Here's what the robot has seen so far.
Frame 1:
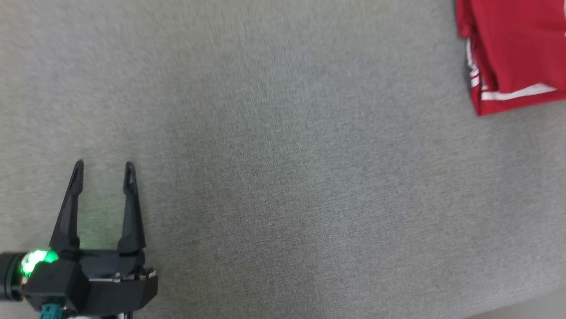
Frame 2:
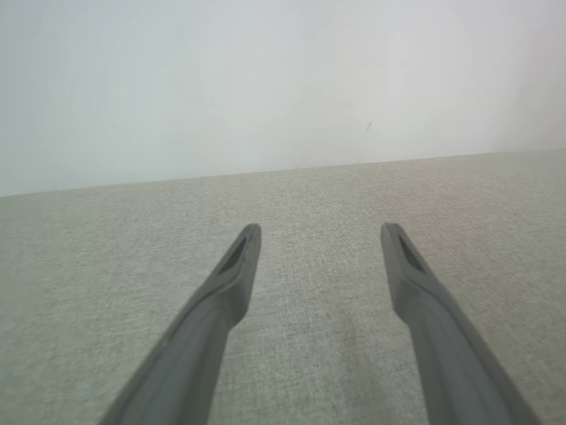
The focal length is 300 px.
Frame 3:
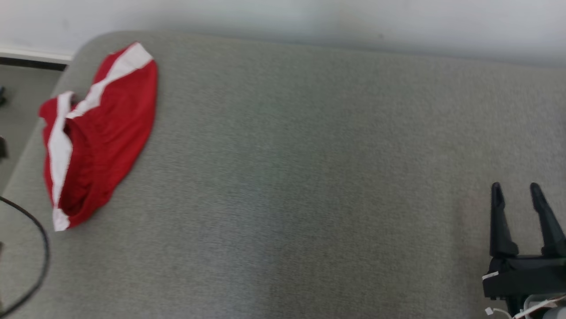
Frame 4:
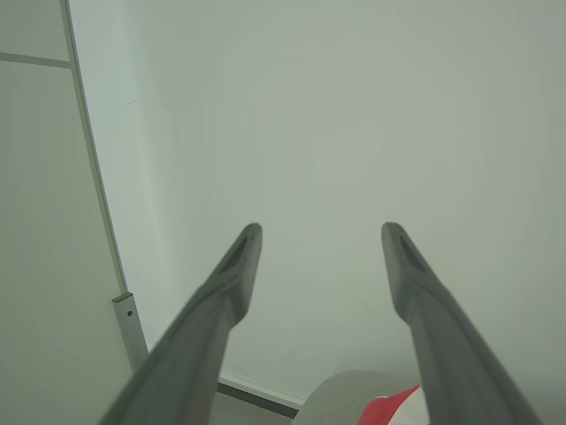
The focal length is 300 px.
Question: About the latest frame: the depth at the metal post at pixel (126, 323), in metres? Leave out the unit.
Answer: 0.754

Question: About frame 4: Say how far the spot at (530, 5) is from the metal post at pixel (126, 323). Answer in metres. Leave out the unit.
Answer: 0.997

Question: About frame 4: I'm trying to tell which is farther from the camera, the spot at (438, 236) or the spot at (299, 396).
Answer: spot at (299, 396)

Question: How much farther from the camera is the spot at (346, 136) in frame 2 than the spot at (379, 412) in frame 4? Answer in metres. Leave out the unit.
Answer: 0.139

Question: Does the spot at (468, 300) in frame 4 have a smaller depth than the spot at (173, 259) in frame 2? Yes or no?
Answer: No.

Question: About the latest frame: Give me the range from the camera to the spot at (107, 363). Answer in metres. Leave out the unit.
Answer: 0.727

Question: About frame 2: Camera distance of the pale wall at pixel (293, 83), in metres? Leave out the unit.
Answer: 0.435

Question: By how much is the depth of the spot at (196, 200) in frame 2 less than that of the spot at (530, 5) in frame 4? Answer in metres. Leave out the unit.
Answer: 0.118

